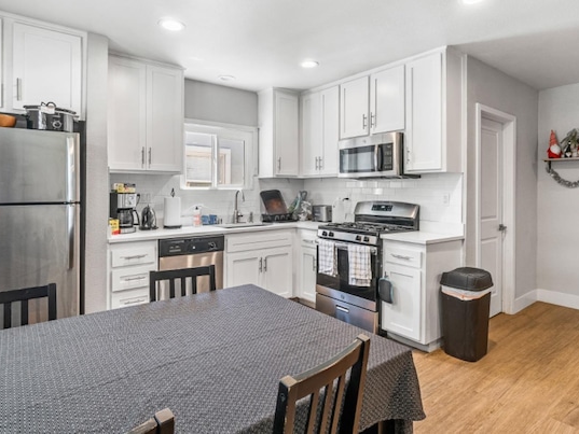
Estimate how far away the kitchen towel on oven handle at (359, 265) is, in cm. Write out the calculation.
Endpoints: (359, 244), (360, 286)
True span ≈ 36.5 cm
Span in the image = sqrt((360 - 359)^2 + (286 - 244)^2) = 42 px
Focal length ≈ 370 px
Distance = focal length * true span / span in the image = 370 * 36.5 / 42 = 321.5 cm
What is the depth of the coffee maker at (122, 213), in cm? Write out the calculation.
Endpoints: (124, 192), (124, 229)
True span ≈ 34.1 cm
Span in the image = 229 - 192 = 37 px
Distance = focal length * true span / span in the image = 370 * 34.1 / 37 = 341.0 cm
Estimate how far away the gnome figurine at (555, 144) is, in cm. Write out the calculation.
Endpoints: (554, 130), (553, 158)
True span ≈ 31.7 cm
Span in the image = sqrt((554 - 553)^2 + (158 - 130)^2) = 28 px
Distance = focal length * true span / span in the image = 370 * 31.7 / 28 = 418.9 cm
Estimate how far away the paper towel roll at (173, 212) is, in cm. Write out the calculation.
Endpoints: (172, 196), (172, 228)
True span ≈ 31.7 cm
Span in the image = 228 - 196 = 32 px
Distance = focal length * true span / span in the image = 370 * 31.7 / 32 = 366.5 cm
